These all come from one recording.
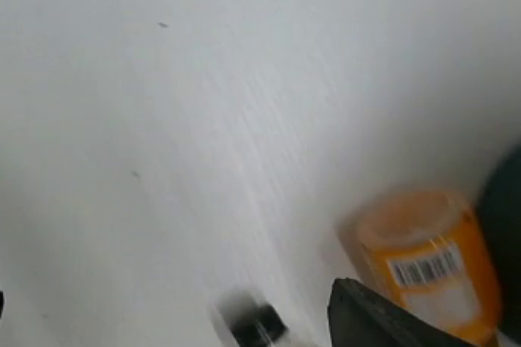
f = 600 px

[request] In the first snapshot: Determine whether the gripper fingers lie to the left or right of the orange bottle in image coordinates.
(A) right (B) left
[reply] B
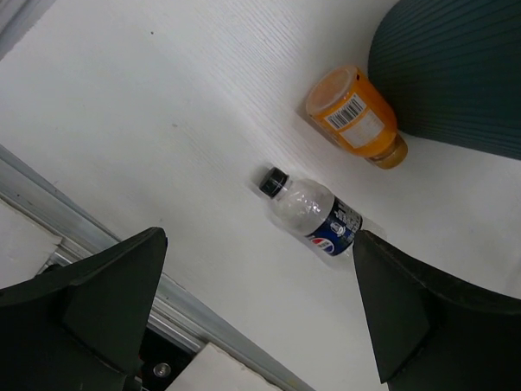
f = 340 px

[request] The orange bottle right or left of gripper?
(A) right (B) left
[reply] A
